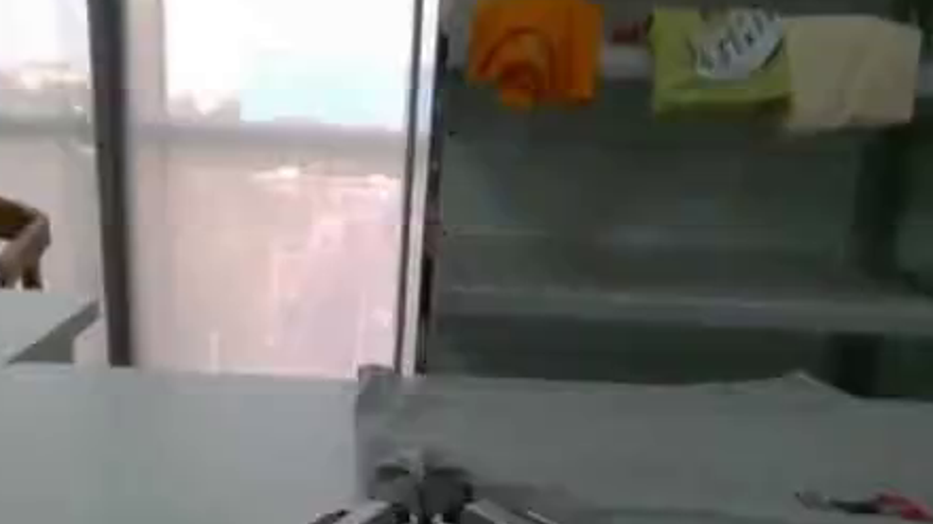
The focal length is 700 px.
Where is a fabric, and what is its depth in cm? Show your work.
Pixel: (537, 28)
Edge pixels: (471, 49), (599, 49)
Size in pixels = 599 − 471 = 128 px
Physical size ≈ 17.7 cm
Depth = focal length × physical size ÷ size in pixels = 700 × 17.7 ÷ 128 = 96.8 cm
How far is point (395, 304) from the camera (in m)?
1.662
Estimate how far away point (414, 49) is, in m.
1.493
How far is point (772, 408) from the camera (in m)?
0.526
